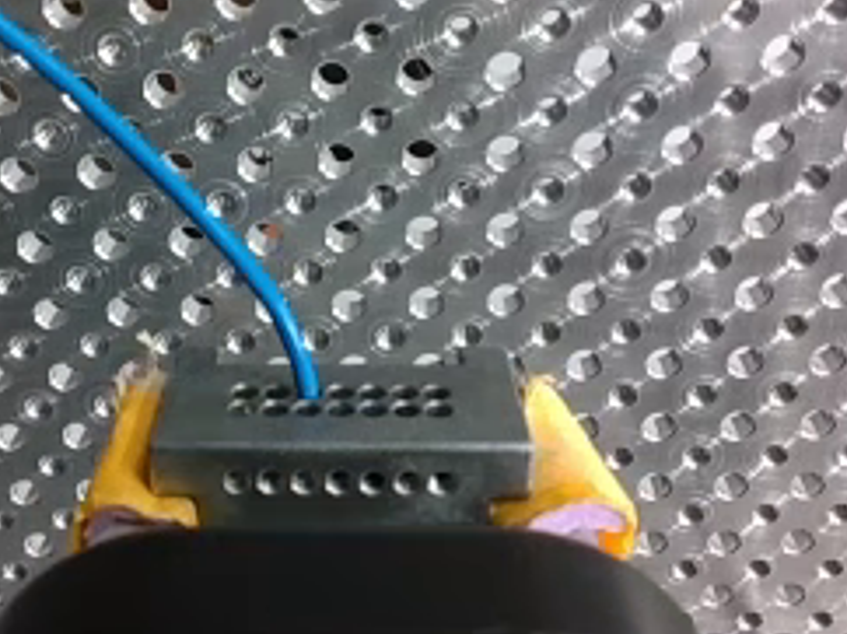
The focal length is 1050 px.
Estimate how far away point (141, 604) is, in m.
0.08
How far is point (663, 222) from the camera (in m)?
0.26
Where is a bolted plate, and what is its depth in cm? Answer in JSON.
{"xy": [593, 89], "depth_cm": 24.1}
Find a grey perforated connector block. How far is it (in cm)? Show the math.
Pixel: (393, 453)
Edge pixels: (155, 439), (526, 439)
Size in the image = 526 - 155 = 371 px
Real size ≈ 4.0 cm
Distance = focal length * real size / size in the image = 1050 * 4.0 / 371 = 11.3 cm
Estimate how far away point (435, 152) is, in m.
0.25
